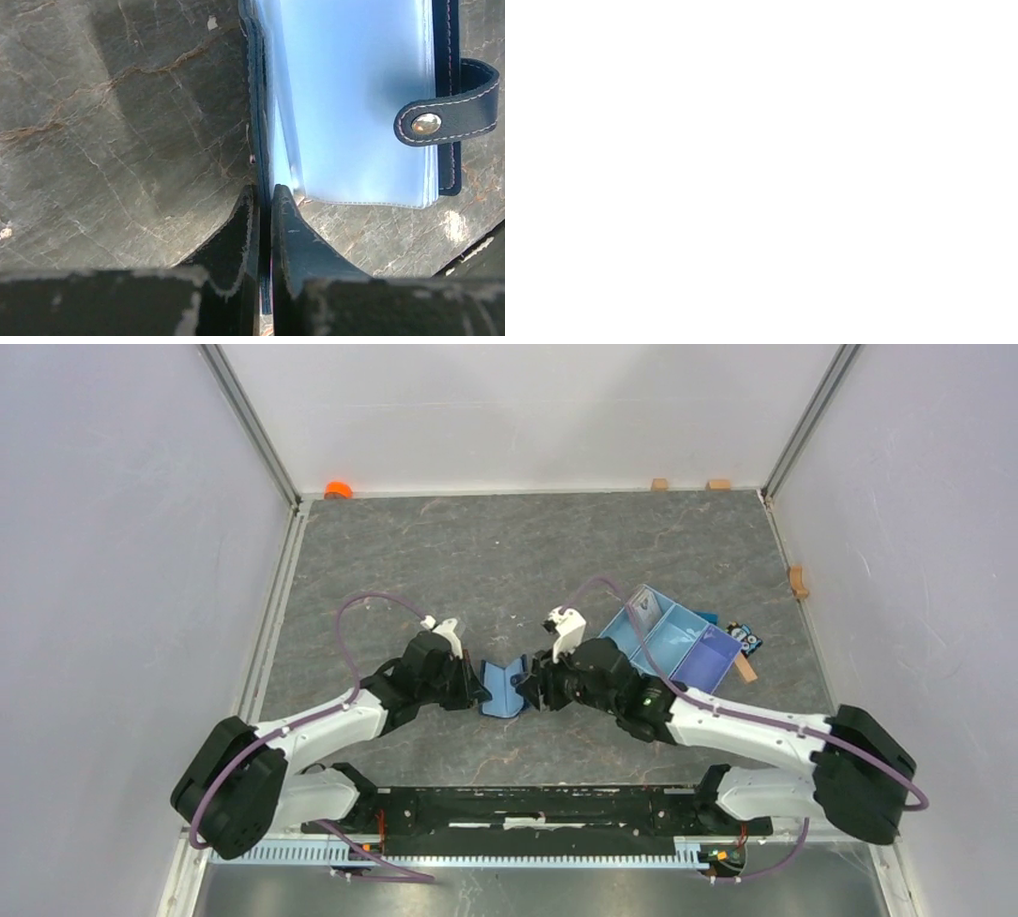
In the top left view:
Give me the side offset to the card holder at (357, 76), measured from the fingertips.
Right: 29 mm.
